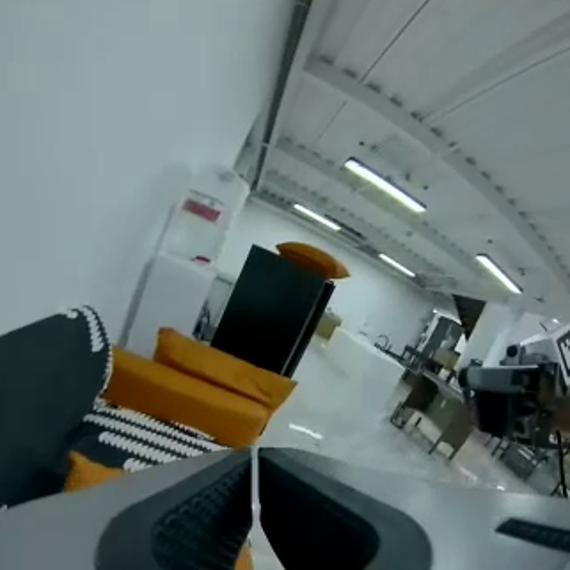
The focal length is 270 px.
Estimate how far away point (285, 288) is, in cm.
103.9
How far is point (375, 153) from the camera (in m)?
2.44
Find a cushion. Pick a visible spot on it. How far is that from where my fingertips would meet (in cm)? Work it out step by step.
Where the fingertips would meet: at (274, 443), depth ≈ 11.0 cm
Cushion: at (300, 253), depth ≈ 116.7 cm
Ahead = object depth - fingertip depth = 116.7 - 11.0 = 105.7 cm
Right of the fingertips ≈ 19.4 cm
Down from the fingertips ≈ -35.3 cm
Distance = √(ahead² + right² + down²) = √(105.7² + 19.4² + (-35.3)²) = 113.1 cm
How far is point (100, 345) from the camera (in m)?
0.61
